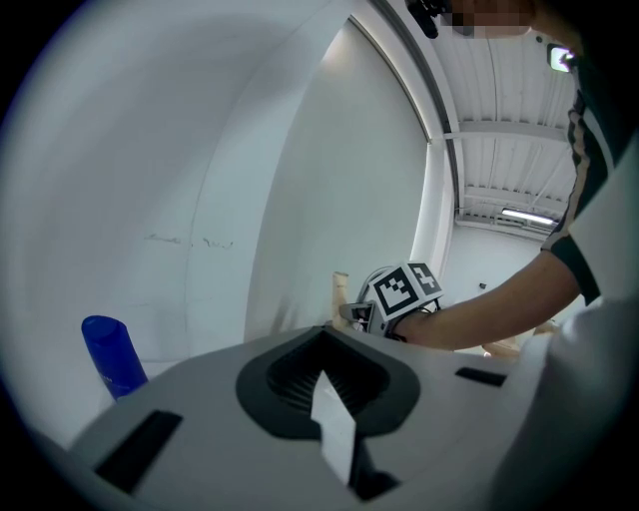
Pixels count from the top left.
Operator: From the camera, how far is the spot at pixel x=392, y=142? (in meters)
Robot: The spot at pixel x=392, y=142 has a depth from the camera of 0.719 m.
Operator: depth check: the spot at pixel x=182, y=215 vs the spot at pixel x=276, y=235, which is farther
Robot: Depth comparison of the spot at pixel x=182, y=215 and the spot at pixel x=276, y=235: the farther is the spot at pixel x=276, y=235.
Operator: Can you tell how far the spot at pixel x=343, y=120 is from the camera? (in meters)
Robot: The spot at pixel x=343, y=120 sits 0.454 m from the camera.
Operator: I need to know: is the spot at pixel x=352, y=188 nearer the camera than the spot at pixel x=307, y=227 is? Reply YES or NO.
Robot: NO
Operator: I want to know how far the spot at pixel x=374, y=245 is from the camera. (in meters)
Robot: From the viewpoint of this photo, the spot at pixel x=374, y=245 is 0.774 m away.
